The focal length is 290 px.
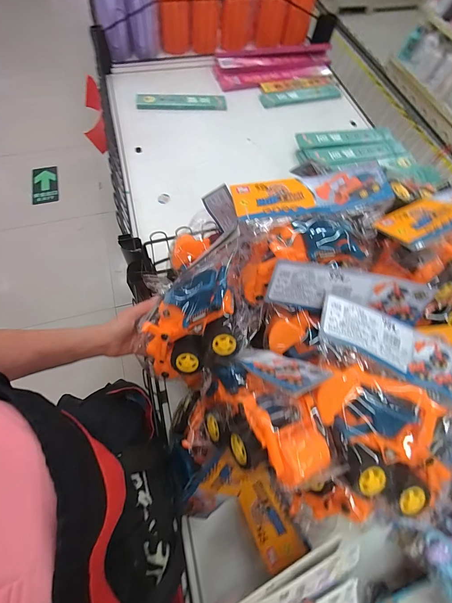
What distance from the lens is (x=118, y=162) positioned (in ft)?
2.911

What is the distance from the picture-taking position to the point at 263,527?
512mm

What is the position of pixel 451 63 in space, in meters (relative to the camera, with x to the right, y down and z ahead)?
(1.485, -1.588, 1.822)

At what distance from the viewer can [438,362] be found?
443mm

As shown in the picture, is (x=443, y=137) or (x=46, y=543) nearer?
(x=46, y=543)

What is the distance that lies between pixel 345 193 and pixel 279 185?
0.103 m

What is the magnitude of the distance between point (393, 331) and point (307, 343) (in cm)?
12.0

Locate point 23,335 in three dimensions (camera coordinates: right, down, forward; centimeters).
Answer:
(-28.9, 4.4, 40.8)

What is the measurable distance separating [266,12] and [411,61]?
1.614 m

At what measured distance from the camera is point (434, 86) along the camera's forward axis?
6.361 feet

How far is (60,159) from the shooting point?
1568 millimetres

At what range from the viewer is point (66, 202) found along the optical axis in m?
1.535

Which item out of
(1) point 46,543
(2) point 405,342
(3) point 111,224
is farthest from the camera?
(3) point 111,224

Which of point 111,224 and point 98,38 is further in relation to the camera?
point 111,224

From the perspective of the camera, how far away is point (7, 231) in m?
1.467

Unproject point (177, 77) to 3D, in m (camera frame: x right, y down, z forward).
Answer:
(-0.191, -0.892, 1.053)

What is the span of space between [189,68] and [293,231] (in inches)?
43.63

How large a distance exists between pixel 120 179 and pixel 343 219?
0.691 meters

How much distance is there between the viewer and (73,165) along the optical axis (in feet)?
5.206

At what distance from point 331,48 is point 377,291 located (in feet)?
4.017

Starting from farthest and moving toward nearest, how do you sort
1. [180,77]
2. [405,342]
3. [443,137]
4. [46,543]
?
1. [180,77]
2. [443,137]
3. [405,342]
4. [46,543]

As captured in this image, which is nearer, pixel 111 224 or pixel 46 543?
pixel 46 543

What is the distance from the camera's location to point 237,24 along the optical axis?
1.086 m
